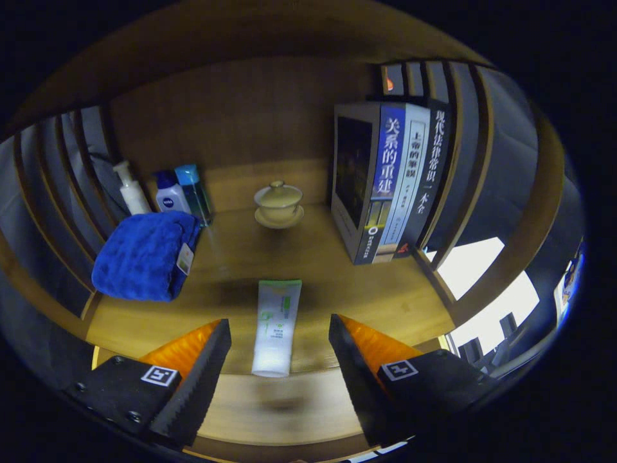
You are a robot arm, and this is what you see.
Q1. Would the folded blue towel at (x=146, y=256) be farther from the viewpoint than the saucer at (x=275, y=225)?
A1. no

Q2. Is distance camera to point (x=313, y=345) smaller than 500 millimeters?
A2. yes

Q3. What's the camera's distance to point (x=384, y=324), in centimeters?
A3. 23.0

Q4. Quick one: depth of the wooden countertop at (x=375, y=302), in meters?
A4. 0.259

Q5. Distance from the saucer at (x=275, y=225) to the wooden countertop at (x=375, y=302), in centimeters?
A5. 23.2

